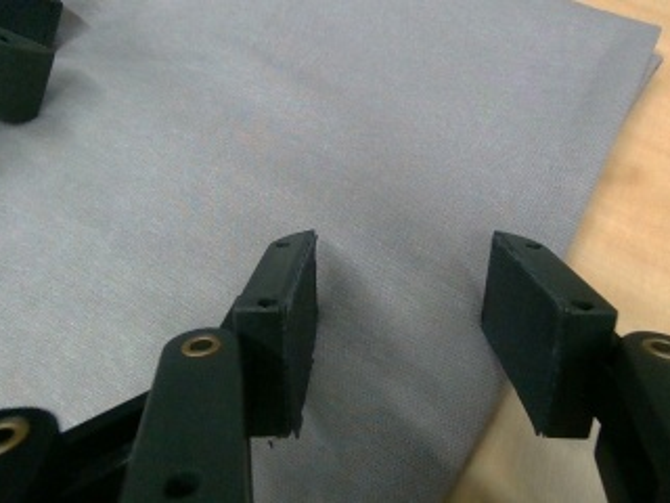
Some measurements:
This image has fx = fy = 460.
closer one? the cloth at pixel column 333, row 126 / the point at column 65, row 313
point at column 65, row 313
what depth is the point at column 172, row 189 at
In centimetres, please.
11.7
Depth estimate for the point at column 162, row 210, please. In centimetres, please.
11.3
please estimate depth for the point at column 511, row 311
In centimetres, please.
8.0
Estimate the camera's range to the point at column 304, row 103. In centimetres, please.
13.6
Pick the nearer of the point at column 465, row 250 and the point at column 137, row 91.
point at column 465, row 250
